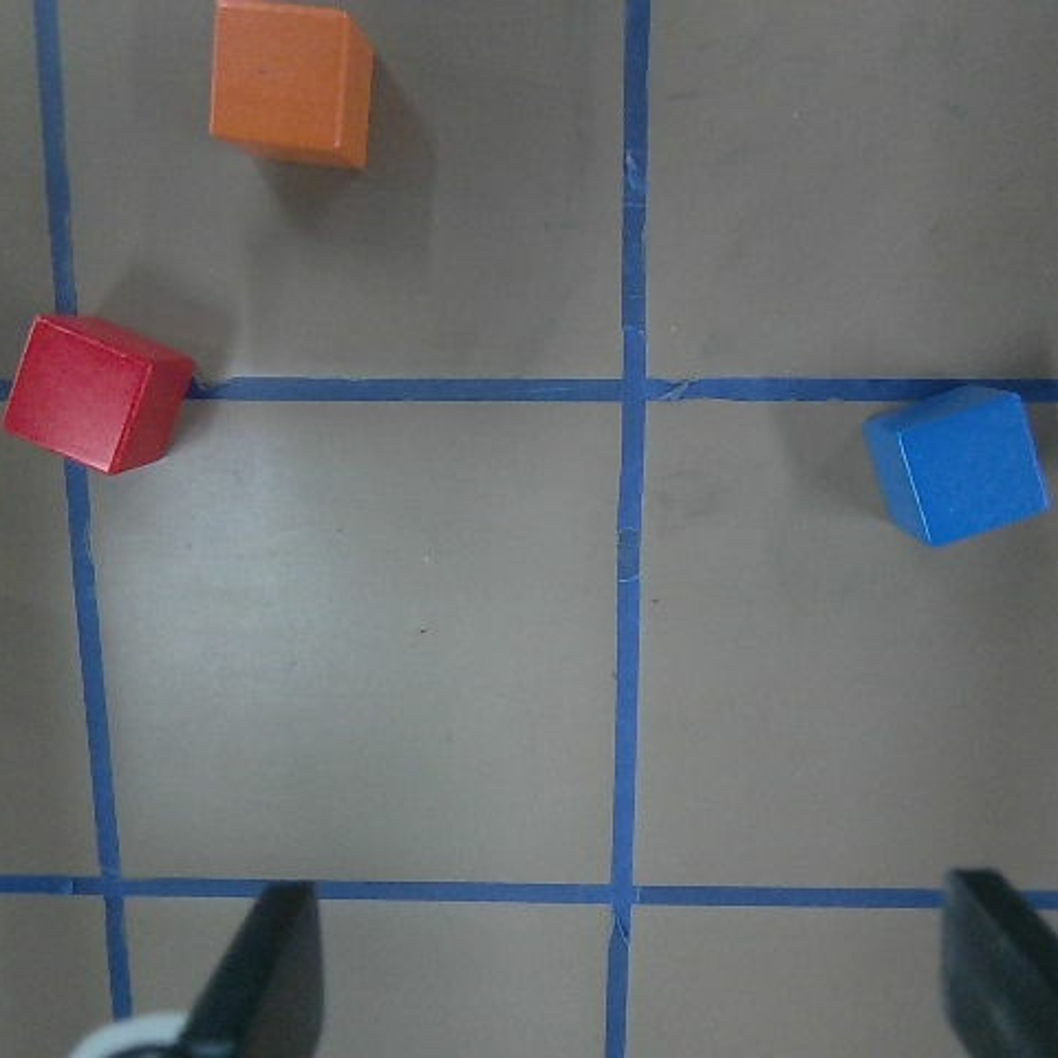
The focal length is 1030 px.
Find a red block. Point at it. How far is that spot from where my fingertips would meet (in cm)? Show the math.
Where the fingertips would meet: pixel (624, 898), depth: about 16.0 cm
Red block: pixel (95, 395), depth: about 40.0 cm
Ahead = object depth - fingertip depth = 40.0 - 16.0 = 24.0 cm
Right of the fingertips: about -18.8 cm
Down from the fingertips: about -11.0 cm
Straight-line distance = sqrt(ahead^2 + right^2 + down^2) = sqrt(24.0^2 + (-18.8)^2 + (-11.0)^2) = 32.4 cm
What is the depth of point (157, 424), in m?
0.43
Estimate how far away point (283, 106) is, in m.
0.38
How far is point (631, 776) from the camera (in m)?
0.48
